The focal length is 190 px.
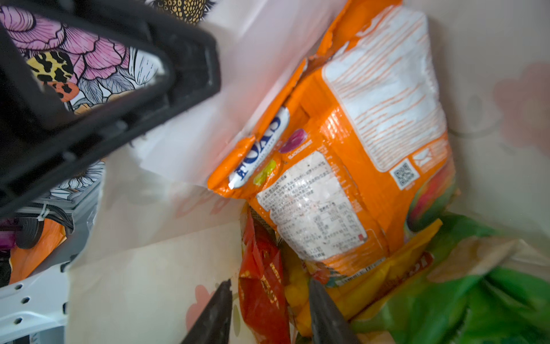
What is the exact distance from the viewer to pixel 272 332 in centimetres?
13.5

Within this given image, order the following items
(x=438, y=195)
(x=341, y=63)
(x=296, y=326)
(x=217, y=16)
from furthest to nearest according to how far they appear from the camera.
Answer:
(x=296, y=326), (x=438, y=195), (x=341, y=63), (x=217, y=16)

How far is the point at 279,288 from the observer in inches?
5.60

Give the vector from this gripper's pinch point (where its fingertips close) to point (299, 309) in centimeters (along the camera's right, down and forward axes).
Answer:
(2.4, 3.9, 5.1)

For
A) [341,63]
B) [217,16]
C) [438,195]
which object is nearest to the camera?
[217,16]

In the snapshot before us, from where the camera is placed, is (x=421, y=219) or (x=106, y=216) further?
(x=421, y=219)

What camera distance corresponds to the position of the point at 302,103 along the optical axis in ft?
0.291

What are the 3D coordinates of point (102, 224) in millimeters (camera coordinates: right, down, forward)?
(-62, 14, 72)

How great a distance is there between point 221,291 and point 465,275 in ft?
0.392

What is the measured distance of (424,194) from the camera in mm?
106

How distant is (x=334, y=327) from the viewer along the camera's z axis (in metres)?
0.064

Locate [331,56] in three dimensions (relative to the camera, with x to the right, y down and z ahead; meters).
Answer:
(0.028, -0.053, 0.087)

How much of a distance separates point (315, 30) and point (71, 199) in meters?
0.723

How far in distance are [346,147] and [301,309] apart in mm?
117

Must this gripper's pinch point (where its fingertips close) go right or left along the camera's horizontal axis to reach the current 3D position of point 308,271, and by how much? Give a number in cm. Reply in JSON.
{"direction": "right", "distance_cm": 3.1}

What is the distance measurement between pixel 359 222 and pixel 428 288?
4.8 centimetres

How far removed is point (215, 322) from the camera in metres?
0.068

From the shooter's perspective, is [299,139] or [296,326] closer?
[299,139]

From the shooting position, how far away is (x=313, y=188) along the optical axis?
107mm

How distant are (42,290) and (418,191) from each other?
380 millimetres

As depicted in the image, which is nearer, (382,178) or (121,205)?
(121,205)

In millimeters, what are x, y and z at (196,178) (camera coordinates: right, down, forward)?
(-34, -2, 90)

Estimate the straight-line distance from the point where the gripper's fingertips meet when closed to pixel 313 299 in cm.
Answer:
2.3

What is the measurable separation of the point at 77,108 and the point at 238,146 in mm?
481

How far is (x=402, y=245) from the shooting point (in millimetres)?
121

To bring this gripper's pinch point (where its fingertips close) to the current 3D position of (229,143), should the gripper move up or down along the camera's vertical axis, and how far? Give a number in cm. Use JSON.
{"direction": "up", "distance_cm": 6.7}

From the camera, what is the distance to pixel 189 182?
8.9 centimetres
